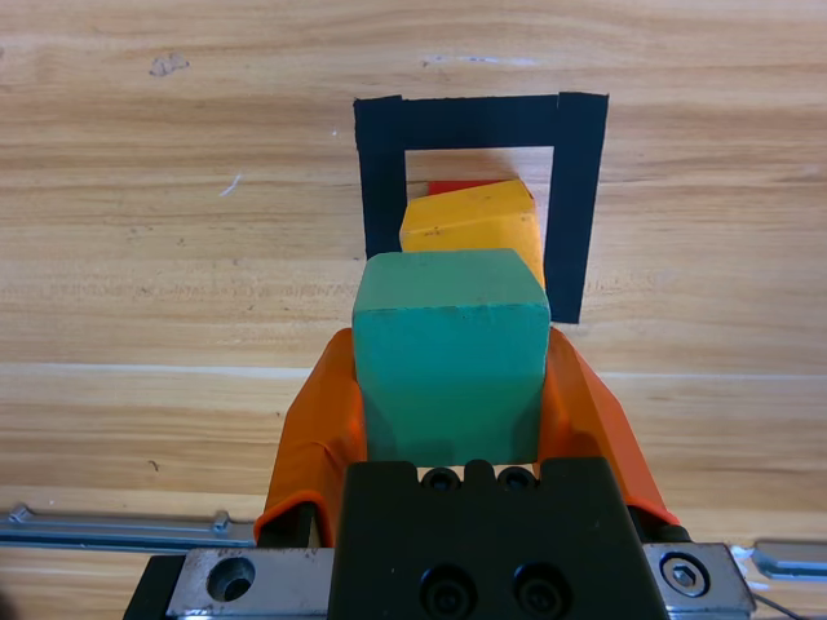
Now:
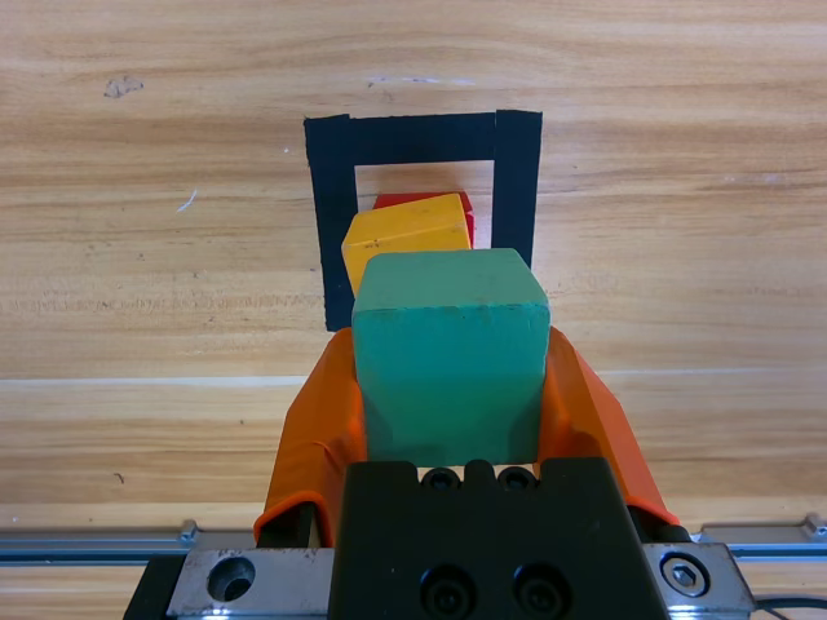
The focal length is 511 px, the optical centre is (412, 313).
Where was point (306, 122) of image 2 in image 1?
[356, 103]
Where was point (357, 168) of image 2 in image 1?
[407, 153]
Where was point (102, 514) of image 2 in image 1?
[136, 501]
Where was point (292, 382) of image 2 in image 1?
hidden
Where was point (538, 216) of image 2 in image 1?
[598, 207]
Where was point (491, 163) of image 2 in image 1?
[551, 149]
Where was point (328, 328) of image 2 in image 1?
hidden
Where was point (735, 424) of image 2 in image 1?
[800, 434]
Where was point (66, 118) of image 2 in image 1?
[111, 97]
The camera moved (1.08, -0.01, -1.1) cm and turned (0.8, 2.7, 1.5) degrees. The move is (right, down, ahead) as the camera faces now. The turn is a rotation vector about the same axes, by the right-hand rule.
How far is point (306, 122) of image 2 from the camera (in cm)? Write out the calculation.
Match in image 1: (356, 103)
Lens distortion: small
Corrected for the turn = (356, 103) rotated by (-0.8, -2.7, -1.5) degrees = (326, 112)
Parallax in x = 326 - 306 = 20 px
Pixels from centre = 326 - 412 = -86 px
Depth = (focal length * move right - pixels from centre * move ahead) / parallax = (511 * 1.08 - (-86) * (-1.1)) / 20 = (551.88 - 94.6) / 20 = 457.28 / 20 = 22.9 cm
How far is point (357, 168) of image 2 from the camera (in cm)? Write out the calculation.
Match in image 1: (407, 153)
Lens distortion: small
Corrected for the turn = (407, 153) rotated by (-0.8, -2.7, -1.5) degrees = (379, 161)
Parallax in x = 379 - 357 = 22 px
Pixels from centre = 379 - 412 = -33 px
Depth = (focal length * move right - pixels from centre * move ahead) / parallax = (511 * 1.08 - (-33) * (-1.1)) / 22 = (551.88 - 36.3) / 22 = 515.58 / 22 = 23.4 cm
